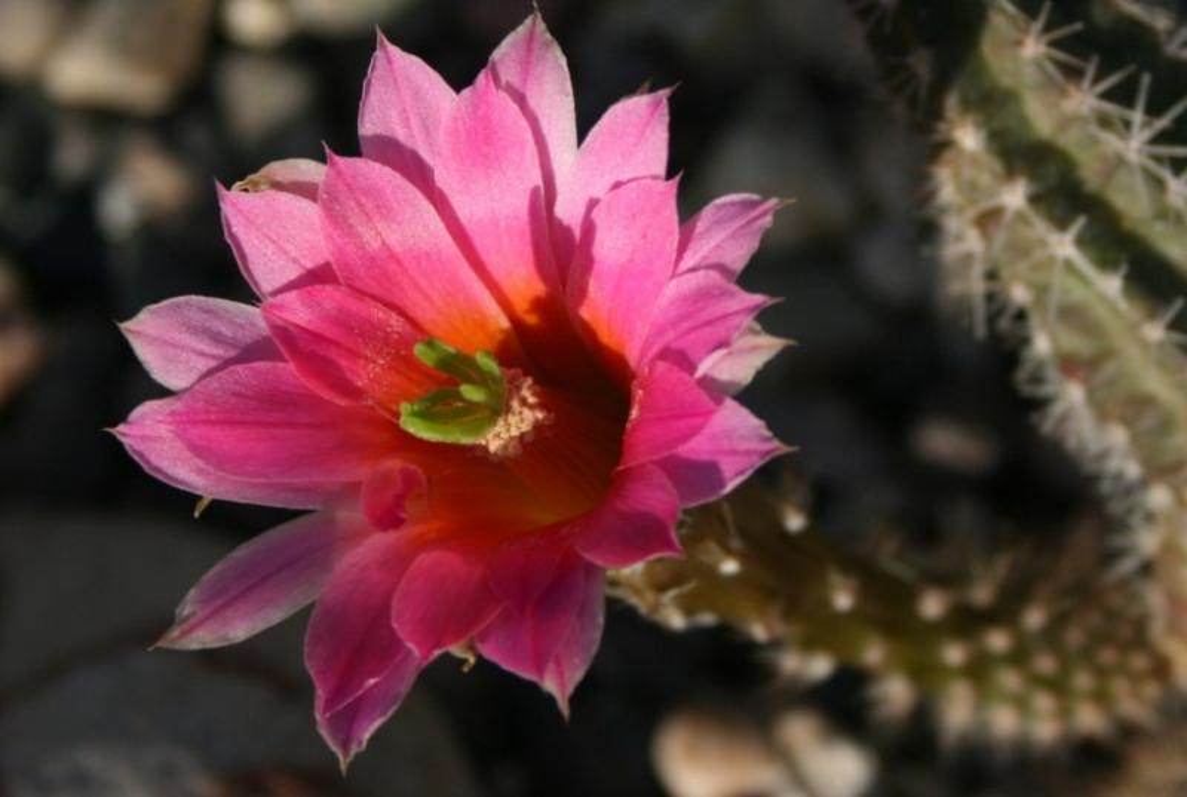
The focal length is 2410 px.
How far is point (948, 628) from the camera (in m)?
0.317
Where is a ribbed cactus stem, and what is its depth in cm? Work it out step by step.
Position in the image: (911, 625)
Endpoints: (622, 572), (1161, 692)
Size in the image = sqrt((1161 - 622)^2 + (692 - 572)^2) = 552 px
Physical size ≈ 7.3 cm
Distance = focal length * physical size / size in the image = 2410 * 7.3 / 552 = 31.9 cm
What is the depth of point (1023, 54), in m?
0.261
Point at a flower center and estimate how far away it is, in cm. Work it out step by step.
Position in the image: (474, 402)
Endpoints: (401, 404), (546, 422)
Size in the image = sqrt((546 - 401)^2 + (422 - 404)^2) = 146 px
Physical size ≈ 1.5 cm
Distance = focal length * physical size / size in the image = 2410 * 1.5 / 146 = 24.8 cm
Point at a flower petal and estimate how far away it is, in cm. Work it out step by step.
Position in the image: (273, 428)
Endpoints: (160, 407), (392, 445)
Size in the image = sqrt((392 - 160)^2 + (445 - 407)^2) = 235 px
Physical size ≈ 2.3 cm
Distance = focal length * physical size / size in the image = 2410 * 2.3 / 235 = 23.6 cm
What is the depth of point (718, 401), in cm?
22.0
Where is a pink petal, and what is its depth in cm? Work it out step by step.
Position in the image: (506, 217)
Endpoints: (468, 89), (554, 371)
Size in the image = sqrt((554 - 468)^2 + (371 - 89)^2) = 295 px
Physical size ≈ 2.9 cm
Distance = focal length * physical size / size in the image = 2410 * 2.9 / 295 = 23.7 cm
